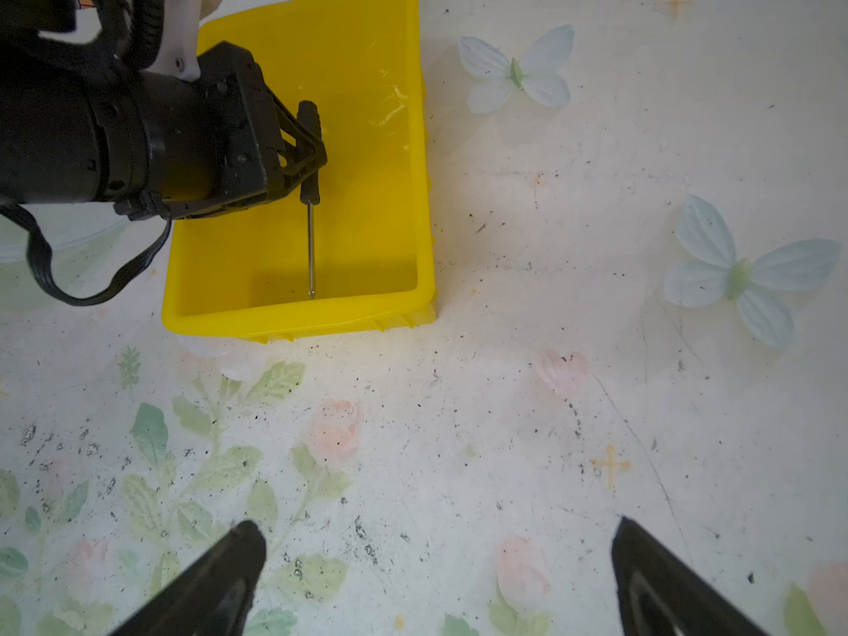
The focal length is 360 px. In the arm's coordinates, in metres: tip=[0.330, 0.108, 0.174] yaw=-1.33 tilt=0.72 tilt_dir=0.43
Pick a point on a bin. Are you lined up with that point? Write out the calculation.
Bin: at (300, 322)
Going straight down, the gripper lands at: (471, 466)
Error right in the image: about -0.096 m
Error up in the image: about 0.083 m
Image right, in the arm's axes = (cos(yaw), sin(yaw)) = (cos(-1.33), sin(-1.33)) = (0.238, -0.971)
Image up, in the arm's axes = (-sin(yaw), cos(yaw)) = (0.971, 0.238)
Move = error right * image right + error up * image up = -0.096 * (0.238, -0.971) + 0.083 * (0.971, 0.238) = (0.058, 0.113) m
Goal = tip + move = (0.330, 0.108) + (0.058, 0.113) = (0.388, 0.221) m
Distance to move = sqrt(0.058^2 + 0.113^2) = 0.127 m
Lined up (within 0.02 m)? 0.127 >= 0.02, so no
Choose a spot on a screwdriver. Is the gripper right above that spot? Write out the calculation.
Screwdriver: at (310, 243)
Going straight down, the gripper lands at: (471, 466)
Error right in the image: about -0.122 m
Error up in the image: about 0.160 m
Image right, in the arm's axes = (cos(yaw), sin(yaw)) = (cos(-1.33), sin(-1.33)) = (0.238, -0.971)
Image up, in the arm's axes = (-sin(yaw), cos(yaw)) = (0.971, 0.238)
Move = error right * image right + error up * image up = -0.122 * (0.238, -0.971) + 0.160 * (0.971, 0.238) = (0.126, 0.157) m
Goal = tip + move = (0.330, 0.108) + (0.126, 0.157) = (0.456, 0.265) m
Distance to move = sqrt(0.126^2 + 0.157^2) = 0.201 m
Lined up (within 0.02 m)? 0.201 >= 0.02, so no
